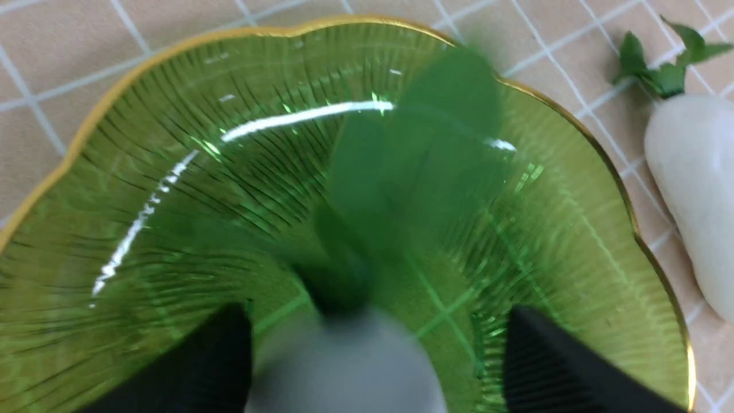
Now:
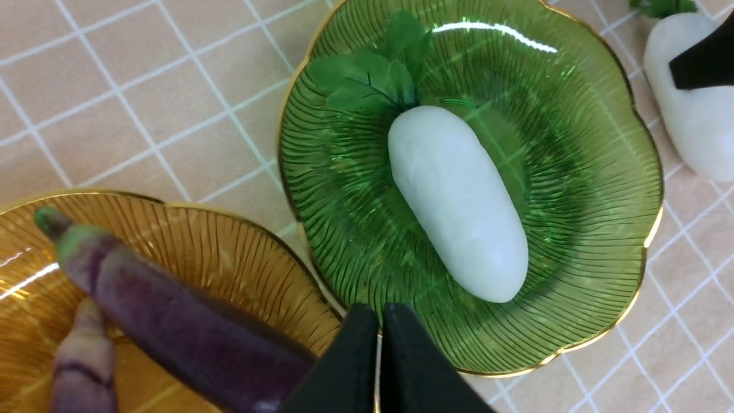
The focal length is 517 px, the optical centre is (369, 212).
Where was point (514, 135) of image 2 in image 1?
[455, 270]
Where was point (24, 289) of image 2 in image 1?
out of view
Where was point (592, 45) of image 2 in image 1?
[569, 138]
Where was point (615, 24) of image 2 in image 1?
[595, 104]
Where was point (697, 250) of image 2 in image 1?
out of view
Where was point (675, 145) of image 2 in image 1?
[697, 277]
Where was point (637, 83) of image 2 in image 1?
[633, 184]
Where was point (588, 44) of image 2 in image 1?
[562, 136]
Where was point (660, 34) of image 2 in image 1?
[660, 119]
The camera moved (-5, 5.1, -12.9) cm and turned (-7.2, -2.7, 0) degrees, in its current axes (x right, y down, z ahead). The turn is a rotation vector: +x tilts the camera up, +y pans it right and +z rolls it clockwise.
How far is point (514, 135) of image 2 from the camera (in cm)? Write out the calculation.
Same point in image 1: (455, 270)
Lens distortion: small
With the camera's turn undone = (455, 270) rotated by (7.2, 2.7, 0) degrees = (480, 205)
Parallax in y = 205 - 135 = 70 px
Pixels from centre = 205 - 212 = -7 px
Depth = (focal length * move down - pixels from centre * move ahead) / parallax = (517 * 5.1 - (-7) * (-12.9)) / 70 = (2636.7 - 90.3) / 70 = 2546.4 / 70 = 36.4 cm
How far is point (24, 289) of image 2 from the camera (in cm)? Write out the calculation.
Same point in image 1: out of view, so can't triangulate
Depth: about 23.4 cm
